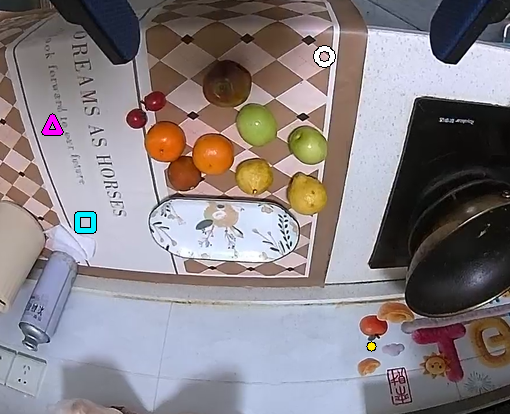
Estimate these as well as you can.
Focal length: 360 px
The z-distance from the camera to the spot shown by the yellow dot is 67 centimeters.
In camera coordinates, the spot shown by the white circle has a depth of 45 centimeters.
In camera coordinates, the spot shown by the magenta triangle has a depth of 53 centimeters.
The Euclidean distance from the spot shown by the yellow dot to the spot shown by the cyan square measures 64 centimeters.
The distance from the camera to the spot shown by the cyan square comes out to 69 centimeters.
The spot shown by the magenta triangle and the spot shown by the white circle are 46 centimeters apart.
